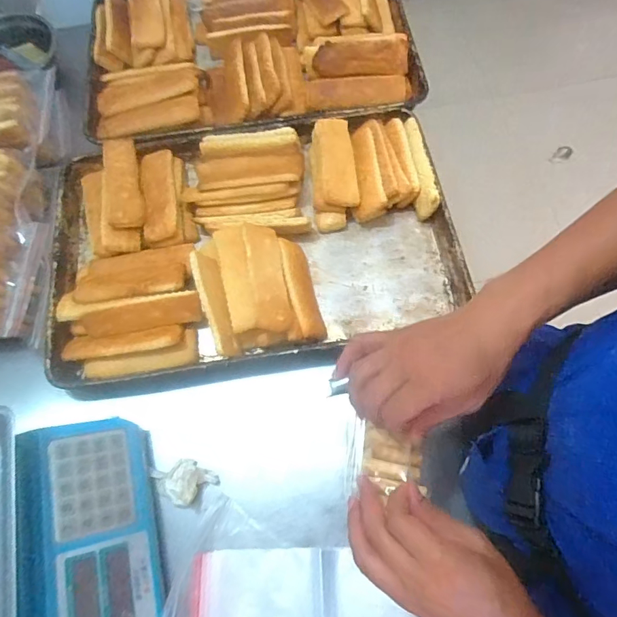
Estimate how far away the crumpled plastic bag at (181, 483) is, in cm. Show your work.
Edges: (171, 503), (213, 471)
True span ≈ 6.7 cm
Apparent span = √((213 - 171)² + (503 - 471)²) = 53 px
Focal length ≈ 450 px
Depth = focal length · true span / apparent span = 450 · 6.7 / 53 = 56.9 cm
